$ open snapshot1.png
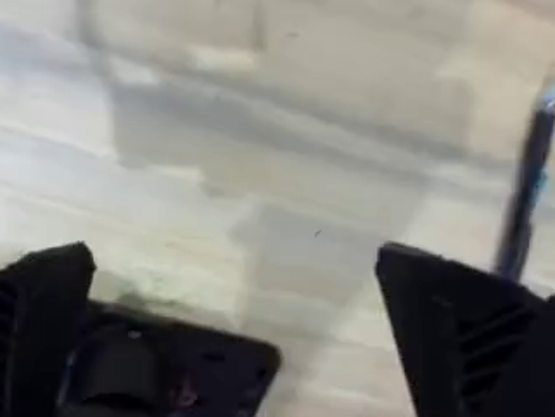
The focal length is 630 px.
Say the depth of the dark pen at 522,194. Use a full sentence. The dark pen at 522,194 is at a depth of 0.389 m.
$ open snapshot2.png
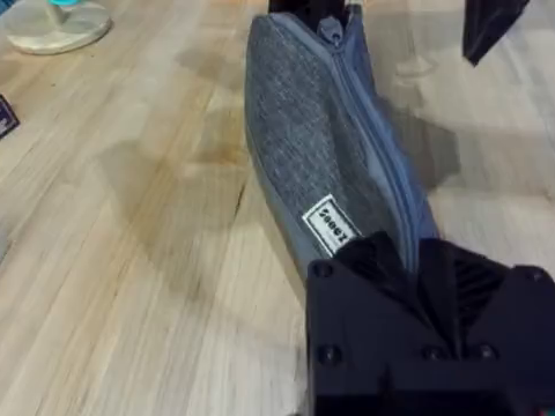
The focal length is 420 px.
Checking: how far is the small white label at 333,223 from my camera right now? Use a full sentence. In camera coordinates, the small white label at 333,223 has a depth of 0.221 m.
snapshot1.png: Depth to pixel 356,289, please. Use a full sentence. From where the picture was taken, pixel 356,289 is about 0.412 m away.
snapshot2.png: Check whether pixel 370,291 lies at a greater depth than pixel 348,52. No.
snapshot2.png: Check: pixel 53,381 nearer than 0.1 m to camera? No.
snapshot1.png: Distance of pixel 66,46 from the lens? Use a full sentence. By my estimate, pixel 66,46 is 0.318 m from the camera.
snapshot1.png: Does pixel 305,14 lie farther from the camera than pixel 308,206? No.
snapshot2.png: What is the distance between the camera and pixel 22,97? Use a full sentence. Pixel 22,97 appears at a camera distance of 0.383 m.
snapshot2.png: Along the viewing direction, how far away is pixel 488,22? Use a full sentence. By my estimate, pixel 488,22 is 0.177 m from the camera.
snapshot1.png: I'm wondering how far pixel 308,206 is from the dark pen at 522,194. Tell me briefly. Straight-line distance, the dark pen at 522,194 to pixel 308,206: 0.128 m.
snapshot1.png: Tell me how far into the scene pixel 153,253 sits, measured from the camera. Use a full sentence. The distance between the lens and pixel 153,253 is 0.381 m.
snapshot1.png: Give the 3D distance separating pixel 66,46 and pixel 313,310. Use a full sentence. Measured point to point, pixel 66,46 and pixel 313,310 are 0.222 m apart.
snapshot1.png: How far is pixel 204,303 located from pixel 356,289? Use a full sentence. The direct distance between pixel 204,303 and pixel 356,289 works out to 0.098 m.
